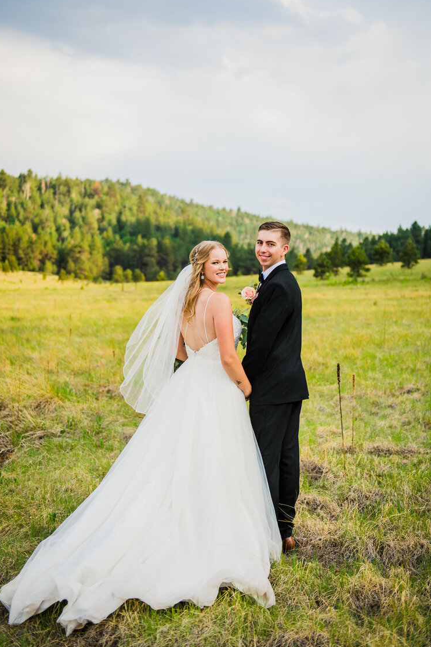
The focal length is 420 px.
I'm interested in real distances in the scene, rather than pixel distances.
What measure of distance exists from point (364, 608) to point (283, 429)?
1372 mm

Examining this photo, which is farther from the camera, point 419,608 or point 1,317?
point 1,317

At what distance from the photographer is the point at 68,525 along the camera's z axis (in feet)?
11.2

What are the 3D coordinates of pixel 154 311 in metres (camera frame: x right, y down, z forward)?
(-0.59, -0.11, 4.10)

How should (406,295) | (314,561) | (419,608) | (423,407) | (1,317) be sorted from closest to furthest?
1. (419,608)
2. (314,561)
3. (423,407)
4. (1,317)
5. (406,295)

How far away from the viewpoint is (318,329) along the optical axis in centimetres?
1637

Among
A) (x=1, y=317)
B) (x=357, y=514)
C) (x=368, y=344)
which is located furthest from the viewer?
(x=1, y=317)

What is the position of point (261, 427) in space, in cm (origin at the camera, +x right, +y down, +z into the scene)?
(39, 88, 358)

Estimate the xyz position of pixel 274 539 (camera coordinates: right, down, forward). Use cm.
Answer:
(48, 178, 346)

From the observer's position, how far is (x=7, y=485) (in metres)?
4.73

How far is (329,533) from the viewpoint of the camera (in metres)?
3.90

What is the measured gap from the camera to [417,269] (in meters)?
49.6

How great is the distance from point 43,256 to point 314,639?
8540 cm

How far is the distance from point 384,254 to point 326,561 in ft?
189

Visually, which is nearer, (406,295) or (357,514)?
(357,514)

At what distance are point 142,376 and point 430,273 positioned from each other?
45.4m

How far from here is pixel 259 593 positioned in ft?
9.76

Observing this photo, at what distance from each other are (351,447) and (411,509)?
1566 mm

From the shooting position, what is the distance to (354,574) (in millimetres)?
3326

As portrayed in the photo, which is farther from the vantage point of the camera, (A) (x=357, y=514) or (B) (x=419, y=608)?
(A) (x=357, y=514)

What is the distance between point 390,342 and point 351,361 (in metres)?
2.80

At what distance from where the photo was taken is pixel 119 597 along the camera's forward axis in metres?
2.80

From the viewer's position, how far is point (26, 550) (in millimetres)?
3677
